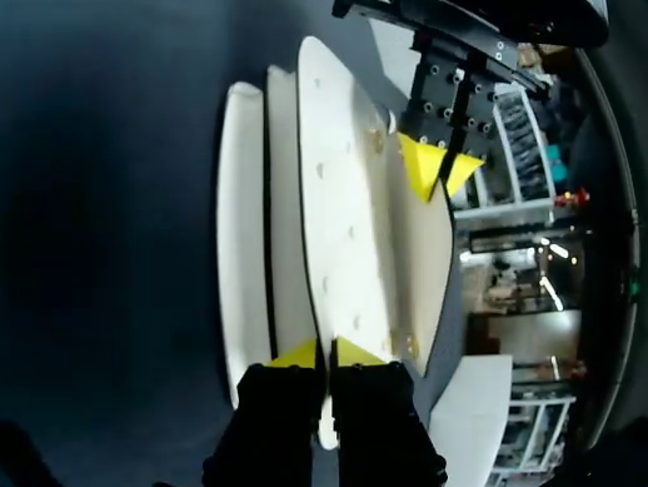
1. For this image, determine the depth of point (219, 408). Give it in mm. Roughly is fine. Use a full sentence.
The z-distance from the camera to point (219, 408) is 116 millimeters.
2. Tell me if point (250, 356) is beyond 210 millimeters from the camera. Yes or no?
No
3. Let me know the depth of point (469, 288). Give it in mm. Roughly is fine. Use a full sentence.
Point (469, 288) has a depth from the camera of 3395 millimeters.
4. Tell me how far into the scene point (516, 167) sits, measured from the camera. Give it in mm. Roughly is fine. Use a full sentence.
Point (516, 167) has a depth from the camera of 1856 millimeters.
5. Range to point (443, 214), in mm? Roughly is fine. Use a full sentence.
Point (443, 214) appears at a camera distance of 137 millimeters.
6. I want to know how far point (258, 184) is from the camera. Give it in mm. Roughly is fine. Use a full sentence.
In camera coordinates, point (258, 184) has a depth of 149 millimeters.
